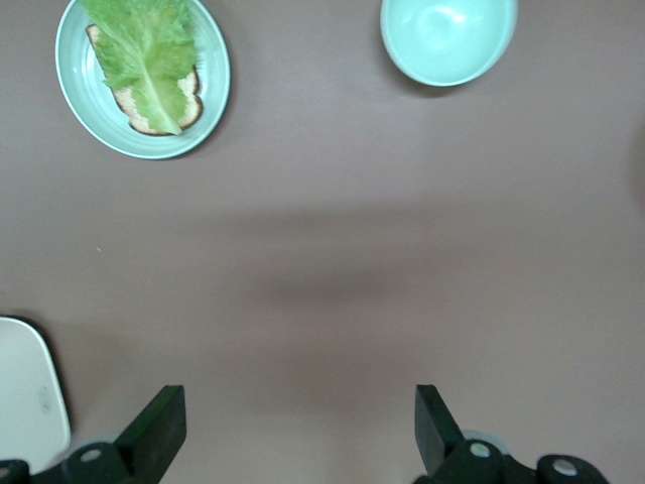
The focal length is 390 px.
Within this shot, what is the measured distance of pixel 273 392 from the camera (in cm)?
57.8

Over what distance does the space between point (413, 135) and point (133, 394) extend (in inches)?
21.54

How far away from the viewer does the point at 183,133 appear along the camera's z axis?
1.580 feet

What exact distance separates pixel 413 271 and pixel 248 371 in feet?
0.915

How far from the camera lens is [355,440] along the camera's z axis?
0.596 meters

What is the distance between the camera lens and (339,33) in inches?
18.01

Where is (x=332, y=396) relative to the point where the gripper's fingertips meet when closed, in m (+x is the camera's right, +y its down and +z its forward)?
(0.020, 0.161, 0.414)

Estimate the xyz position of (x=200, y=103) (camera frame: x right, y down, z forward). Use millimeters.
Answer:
(-152, -172, 469)

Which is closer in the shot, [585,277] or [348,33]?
[348,33]

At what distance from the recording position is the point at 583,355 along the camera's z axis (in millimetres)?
555

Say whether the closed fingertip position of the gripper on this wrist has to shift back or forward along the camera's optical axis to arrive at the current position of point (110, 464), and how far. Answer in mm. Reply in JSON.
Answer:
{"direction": "back", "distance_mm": 64}

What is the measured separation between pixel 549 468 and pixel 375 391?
0.506 m

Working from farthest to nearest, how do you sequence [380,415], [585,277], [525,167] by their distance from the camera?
[380,415] > [585,277] > [525,167]

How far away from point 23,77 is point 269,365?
48.7 cm

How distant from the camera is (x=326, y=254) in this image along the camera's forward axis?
522mm

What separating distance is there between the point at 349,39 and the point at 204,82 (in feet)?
0.592

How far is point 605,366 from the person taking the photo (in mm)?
558

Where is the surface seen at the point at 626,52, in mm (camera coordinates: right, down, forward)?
(354, -228, 457)

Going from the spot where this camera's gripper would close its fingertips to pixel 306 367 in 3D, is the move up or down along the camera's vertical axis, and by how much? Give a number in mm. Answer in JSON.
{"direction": "down", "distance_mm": 113}

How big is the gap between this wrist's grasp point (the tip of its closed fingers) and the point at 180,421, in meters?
0.048

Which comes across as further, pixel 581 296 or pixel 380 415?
pixel 380 415

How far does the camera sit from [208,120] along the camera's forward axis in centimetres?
47.4

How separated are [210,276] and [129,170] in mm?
172

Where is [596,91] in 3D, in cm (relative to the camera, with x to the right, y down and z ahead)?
(32.7, -18.8, 46.8)

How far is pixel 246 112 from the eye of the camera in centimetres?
48.1

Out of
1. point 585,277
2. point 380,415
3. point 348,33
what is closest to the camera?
point 348,33

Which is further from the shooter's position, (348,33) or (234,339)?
(234,339)
